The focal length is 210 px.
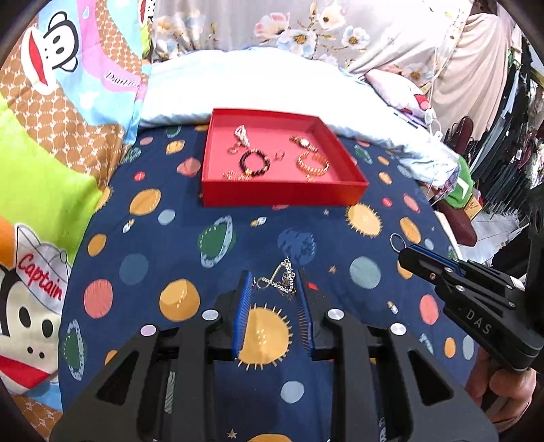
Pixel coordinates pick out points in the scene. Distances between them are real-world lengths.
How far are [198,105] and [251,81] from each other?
0.914ft

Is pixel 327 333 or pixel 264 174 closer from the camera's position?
pixel 327 333

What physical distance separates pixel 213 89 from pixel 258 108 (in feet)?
0.622

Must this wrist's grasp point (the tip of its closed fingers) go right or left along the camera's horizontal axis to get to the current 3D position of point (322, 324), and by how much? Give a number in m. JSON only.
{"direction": "right", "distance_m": 0.020}

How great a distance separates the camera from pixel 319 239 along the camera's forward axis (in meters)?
0.277

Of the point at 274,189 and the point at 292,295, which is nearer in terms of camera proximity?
the point at 292,295

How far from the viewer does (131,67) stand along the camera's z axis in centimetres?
38.2

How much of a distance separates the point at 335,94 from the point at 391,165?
0.414 metres

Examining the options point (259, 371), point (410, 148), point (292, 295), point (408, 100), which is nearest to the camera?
point (259, 371)

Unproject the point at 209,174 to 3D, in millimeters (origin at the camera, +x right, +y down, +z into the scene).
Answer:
(-100, -74, 318)

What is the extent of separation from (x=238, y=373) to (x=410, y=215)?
398 mm

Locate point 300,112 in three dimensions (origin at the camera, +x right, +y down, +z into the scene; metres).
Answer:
(0.068, -0.264, 0.459)

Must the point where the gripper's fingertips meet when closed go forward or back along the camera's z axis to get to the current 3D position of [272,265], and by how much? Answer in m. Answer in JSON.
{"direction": "forward", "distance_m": 0.112}

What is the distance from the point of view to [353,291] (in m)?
0.238

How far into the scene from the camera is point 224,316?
0.077 meters

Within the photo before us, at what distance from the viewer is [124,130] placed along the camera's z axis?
30.0 centimetres

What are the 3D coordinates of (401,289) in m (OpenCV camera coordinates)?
(0.187, 0.099, 0.248)

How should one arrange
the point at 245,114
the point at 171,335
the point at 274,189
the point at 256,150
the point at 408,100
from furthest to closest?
the point at 408,100 → the point at 245,114 → the point at 256,150 → the point at 274,189 → the point at 171,335

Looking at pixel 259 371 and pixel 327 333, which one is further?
pixel 259 371

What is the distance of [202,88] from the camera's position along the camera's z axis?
0.470 meters

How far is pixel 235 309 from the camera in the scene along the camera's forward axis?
0.263ft

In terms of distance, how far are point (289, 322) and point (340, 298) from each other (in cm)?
7.1

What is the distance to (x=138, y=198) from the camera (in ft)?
0.879

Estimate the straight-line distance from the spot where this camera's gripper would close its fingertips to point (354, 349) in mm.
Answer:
81

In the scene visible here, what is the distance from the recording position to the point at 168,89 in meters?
0.445

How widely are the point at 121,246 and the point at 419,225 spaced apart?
1.648 feet

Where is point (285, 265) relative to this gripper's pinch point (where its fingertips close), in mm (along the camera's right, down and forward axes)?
(16, 18, 111)
